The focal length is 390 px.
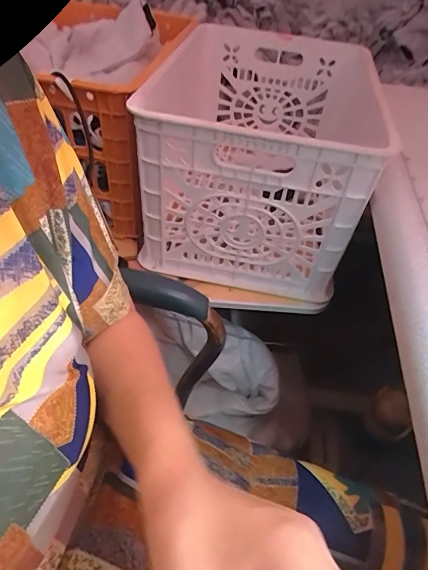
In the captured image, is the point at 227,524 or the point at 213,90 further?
the point at 213,90

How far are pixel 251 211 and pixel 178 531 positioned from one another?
431 millimetres

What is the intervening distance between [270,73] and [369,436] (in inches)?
32.08

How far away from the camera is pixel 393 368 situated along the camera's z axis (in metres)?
0.83

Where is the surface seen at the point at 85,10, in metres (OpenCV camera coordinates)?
(-0.401, -0.858, 1.229)

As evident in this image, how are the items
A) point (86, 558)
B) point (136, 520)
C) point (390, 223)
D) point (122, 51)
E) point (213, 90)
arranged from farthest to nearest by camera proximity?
1. point (213, 90)
2. point (122, 51)
3. point (390, 223)
4. point (136, 520)
5. point (86, 558)

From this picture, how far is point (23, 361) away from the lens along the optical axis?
225 mm

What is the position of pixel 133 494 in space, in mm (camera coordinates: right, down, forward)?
(-66, 172, 322)

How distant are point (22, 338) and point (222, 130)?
1.143 ft

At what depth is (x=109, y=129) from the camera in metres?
0.57

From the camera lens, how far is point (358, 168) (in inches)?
18.31

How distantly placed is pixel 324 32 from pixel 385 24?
23.3 centimetres

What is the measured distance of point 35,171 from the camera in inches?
9.18

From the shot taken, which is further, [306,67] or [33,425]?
[306,67]

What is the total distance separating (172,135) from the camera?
50.1cm

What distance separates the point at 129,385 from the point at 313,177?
1.125 feet

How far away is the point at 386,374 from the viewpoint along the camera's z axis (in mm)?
857

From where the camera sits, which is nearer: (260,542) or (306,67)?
(260,542)

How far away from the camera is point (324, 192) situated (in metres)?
0.51

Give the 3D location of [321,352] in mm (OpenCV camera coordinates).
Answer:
(270, 170, 991)

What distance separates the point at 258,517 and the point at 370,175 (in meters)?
0.41

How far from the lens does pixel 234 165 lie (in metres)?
0.50

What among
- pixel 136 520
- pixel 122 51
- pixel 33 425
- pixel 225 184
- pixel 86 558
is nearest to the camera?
pixel 33 425
